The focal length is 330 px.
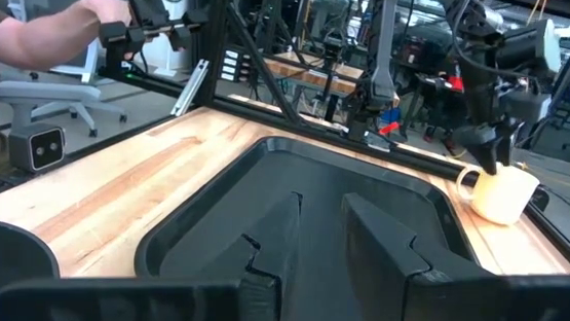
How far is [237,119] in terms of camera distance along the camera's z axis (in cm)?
80.0

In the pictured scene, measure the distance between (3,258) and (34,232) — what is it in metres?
0.123

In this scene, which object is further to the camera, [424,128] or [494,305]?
[424,128]

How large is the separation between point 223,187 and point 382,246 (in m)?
0.416

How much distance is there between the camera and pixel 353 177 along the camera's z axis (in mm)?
631

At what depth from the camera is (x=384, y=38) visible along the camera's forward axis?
68.0 centimetres

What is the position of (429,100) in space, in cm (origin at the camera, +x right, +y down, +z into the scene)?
(166.7, -69.2, 374.5)

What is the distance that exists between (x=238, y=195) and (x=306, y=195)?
0.108m

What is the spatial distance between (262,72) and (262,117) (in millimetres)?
107

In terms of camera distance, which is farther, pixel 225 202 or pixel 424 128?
pixel 424 128

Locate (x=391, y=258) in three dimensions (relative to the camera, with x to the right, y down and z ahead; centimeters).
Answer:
(2.1, 1.9, 6.4)

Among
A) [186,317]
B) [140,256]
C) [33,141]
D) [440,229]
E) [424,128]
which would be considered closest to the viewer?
[186,317]

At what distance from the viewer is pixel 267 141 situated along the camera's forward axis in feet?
2.152

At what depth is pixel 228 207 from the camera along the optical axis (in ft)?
1.470

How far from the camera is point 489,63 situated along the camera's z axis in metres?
0.500

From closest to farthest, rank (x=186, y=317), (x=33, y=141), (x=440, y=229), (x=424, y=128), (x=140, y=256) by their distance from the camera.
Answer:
(x=186, y=317) < (x=140, y=256) < (x=33, y=141) < (x=440, y=229) < (x=424, y=128)

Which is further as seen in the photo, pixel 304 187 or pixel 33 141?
pixel 304 187

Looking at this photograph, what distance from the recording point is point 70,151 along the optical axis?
0.485m

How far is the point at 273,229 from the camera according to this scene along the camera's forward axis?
0.258 ft

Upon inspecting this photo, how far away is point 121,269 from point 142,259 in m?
0.039

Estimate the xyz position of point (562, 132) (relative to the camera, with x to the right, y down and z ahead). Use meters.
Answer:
(3.396, -0.345, 3.903)

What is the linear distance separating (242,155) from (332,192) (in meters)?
0.160

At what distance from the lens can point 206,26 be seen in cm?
80.2
